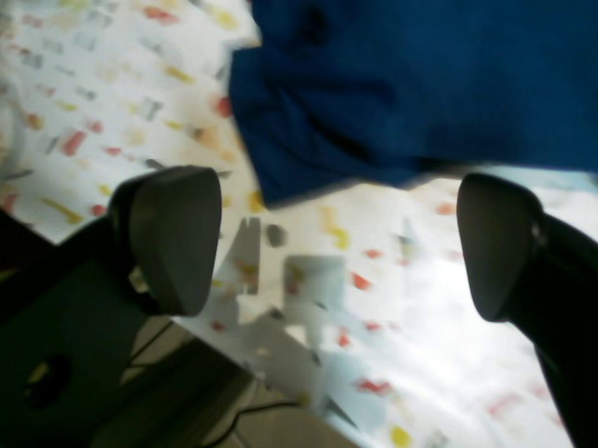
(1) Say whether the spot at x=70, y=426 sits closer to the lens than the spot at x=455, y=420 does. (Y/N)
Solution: Y
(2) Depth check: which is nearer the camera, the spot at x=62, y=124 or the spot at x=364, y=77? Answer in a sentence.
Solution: Between the spot at x=62, y=124 and the spot at x=364, y=77, the lens is nearest to the spot at x=364, y=77.
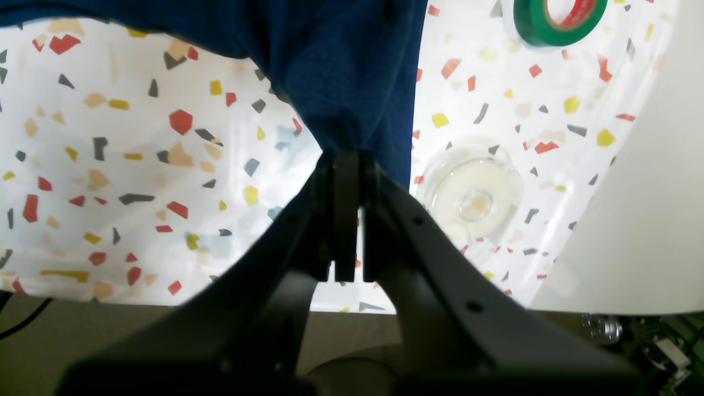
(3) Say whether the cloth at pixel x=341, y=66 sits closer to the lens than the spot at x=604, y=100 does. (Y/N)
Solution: Y
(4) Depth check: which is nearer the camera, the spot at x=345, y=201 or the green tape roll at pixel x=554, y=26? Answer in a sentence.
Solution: Between the spot at x=345, y=201 and the green tape roll at pixel x=554, y=26, the lens is nearest to the spot at x=345, y=201.
